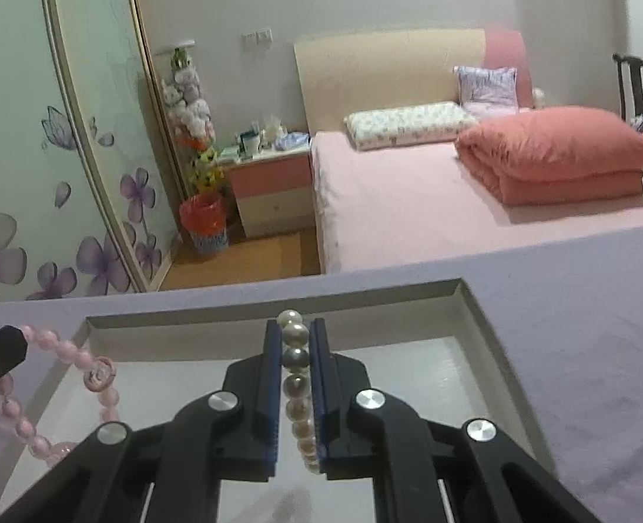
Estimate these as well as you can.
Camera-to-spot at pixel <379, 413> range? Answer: 76 millimeters
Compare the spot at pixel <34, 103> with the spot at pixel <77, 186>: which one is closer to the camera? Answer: the spot at pixel <34, 103>
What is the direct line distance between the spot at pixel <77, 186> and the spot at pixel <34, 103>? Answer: 396 millimeters
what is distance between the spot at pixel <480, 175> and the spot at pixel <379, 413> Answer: 1327 millimeters
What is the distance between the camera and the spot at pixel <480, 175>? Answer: 1220 millimeters
